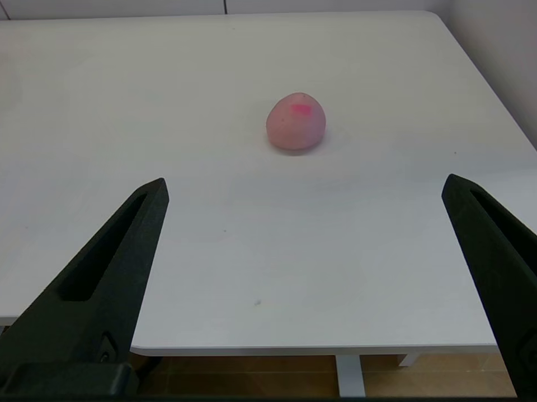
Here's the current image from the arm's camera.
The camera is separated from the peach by fourteen inches.
